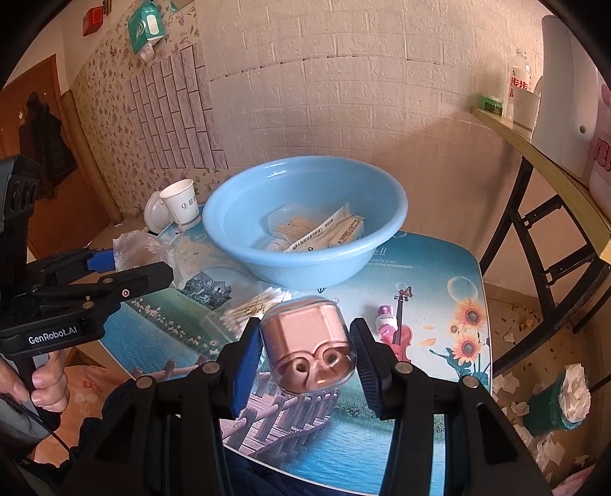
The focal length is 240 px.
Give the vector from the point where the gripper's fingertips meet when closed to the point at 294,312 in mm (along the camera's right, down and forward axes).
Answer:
(-7, -13, -23)

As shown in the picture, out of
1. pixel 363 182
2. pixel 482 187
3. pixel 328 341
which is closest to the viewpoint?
pixel 328 341

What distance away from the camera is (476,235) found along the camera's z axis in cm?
67.4

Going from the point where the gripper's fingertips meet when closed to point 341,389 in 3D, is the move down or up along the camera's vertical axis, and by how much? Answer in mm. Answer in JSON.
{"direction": "down", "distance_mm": 85}

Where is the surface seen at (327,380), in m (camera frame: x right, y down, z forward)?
(0.009, 0.051, 0.091)

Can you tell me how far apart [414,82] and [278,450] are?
30.77 inches

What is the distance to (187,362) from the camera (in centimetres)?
22.3

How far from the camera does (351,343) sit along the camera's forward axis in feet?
0.329

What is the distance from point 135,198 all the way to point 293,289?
180.4cm

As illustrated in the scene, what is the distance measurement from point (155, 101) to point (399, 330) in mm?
1281

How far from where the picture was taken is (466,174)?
1.826ft

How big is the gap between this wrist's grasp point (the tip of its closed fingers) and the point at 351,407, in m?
0.119

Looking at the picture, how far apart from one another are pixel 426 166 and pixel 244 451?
30.60 inches

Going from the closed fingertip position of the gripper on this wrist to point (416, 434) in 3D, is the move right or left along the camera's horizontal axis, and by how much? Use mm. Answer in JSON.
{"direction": "right", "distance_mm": 28}

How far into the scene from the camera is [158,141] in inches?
36.46

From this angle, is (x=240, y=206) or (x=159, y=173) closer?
(x=240, y=206)

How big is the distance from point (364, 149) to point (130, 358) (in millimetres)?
767

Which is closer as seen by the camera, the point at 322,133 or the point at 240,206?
the point at 240,206

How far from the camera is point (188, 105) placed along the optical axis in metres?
0.725

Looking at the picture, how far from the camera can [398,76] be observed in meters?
0.447

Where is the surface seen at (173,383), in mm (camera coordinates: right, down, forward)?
(-50, 46, 69)

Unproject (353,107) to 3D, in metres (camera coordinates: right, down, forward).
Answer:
(0.141, -0.457, 0.569)

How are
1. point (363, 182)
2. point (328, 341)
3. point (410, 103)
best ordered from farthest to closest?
point (410, 103) > point (363, 182) > point (328, 341)

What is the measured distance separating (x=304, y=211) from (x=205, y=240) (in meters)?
0.182

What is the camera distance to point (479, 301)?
0.245 meters

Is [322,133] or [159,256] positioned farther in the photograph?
[322,133]

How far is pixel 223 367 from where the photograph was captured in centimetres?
7.8
